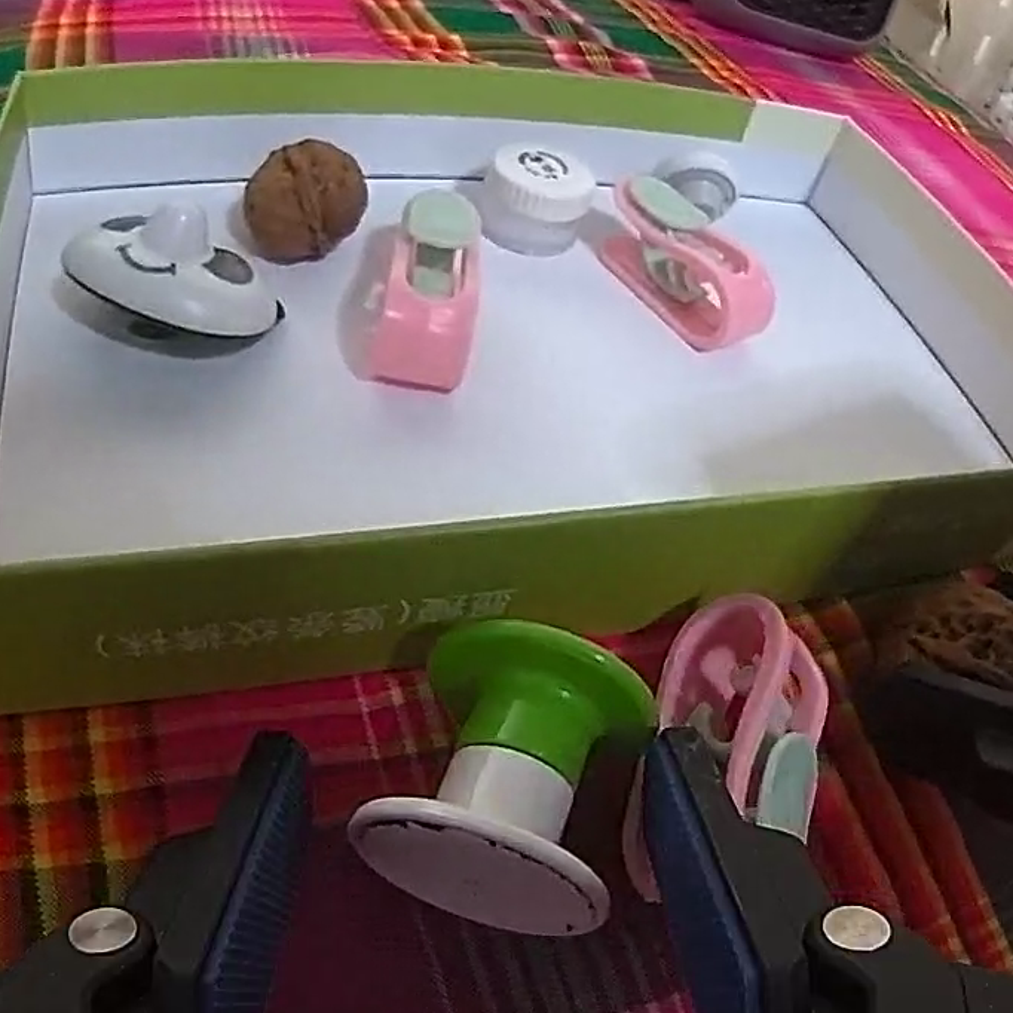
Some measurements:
Should a planner that only sees the left half of the picture be able to grasp the walnut? Format: JSON -> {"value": "yes"}
Suppose the walnut and a cup placed at the exact middle of the image trade positions. Which way does the walnut travel, left or right? Format: JSON -> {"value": "right"}
If this photo were rotated a quarter turn clockwise, which part would the white spinner end up in, top or bottom? Format: JSON -> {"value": "top"}
A person stands opposite the camera, facing it. Is 'reach right from the green-and-white stamp' the right advice for getting the white spinner? Format: JSON -> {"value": "yes"}
